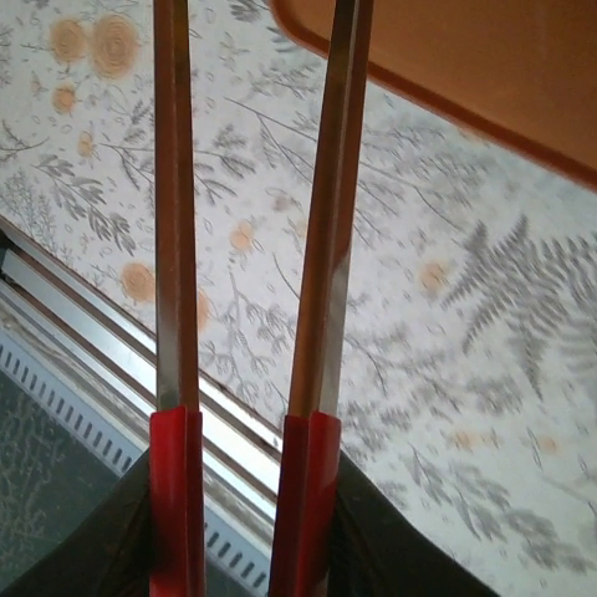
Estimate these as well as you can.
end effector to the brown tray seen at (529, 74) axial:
175 mm
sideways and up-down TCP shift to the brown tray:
right 135 mm, up 66 mm
